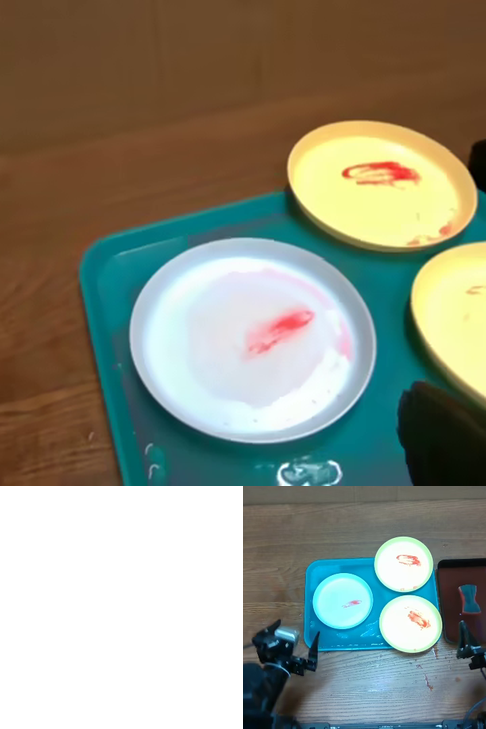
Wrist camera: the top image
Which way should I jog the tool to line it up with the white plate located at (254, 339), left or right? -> right
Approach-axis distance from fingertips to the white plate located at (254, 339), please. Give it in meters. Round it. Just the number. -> 0.21
